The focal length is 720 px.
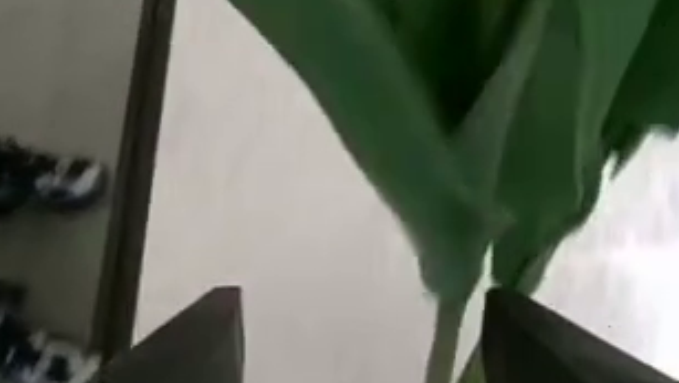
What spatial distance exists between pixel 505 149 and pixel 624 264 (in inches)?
8.79

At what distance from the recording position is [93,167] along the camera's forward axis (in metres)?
1.258

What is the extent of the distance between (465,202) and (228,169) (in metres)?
0.259

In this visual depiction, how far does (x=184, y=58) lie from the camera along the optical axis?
0.380 m

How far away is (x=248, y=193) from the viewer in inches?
13.40

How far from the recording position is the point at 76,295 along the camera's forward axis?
119.2 centimetres

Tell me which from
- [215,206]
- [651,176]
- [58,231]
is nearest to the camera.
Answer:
[651,176]

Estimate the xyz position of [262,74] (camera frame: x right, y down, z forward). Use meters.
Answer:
(-0.041, -0.060, 0.367)

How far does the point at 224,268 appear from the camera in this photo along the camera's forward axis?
12.87 inches

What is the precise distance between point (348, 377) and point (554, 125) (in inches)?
8.65

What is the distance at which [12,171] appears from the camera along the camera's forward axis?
121.6 cm

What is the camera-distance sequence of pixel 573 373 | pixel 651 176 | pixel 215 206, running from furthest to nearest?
pixel 215 206
pixel 651 176
pixel 573 373

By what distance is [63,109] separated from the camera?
1.415 metres

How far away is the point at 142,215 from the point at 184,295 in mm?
49

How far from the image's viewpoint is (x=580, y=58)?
0.090 m

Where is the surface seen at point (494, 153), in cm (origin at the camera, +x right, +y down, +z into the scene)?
(2.0, -0.5, 9.6)

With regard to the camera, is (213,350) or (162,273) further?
(162,273)

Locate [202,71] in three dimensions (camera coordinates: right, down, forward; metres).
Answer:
(-0.073, -0.063, 0.374)

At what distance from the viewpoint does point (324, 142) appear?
13.57 inches

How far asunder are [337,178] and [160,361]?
262mm

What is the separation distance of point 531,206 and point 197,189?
25.9 centimetres

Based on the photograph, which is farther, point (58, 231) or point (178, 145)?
point (58, 231)
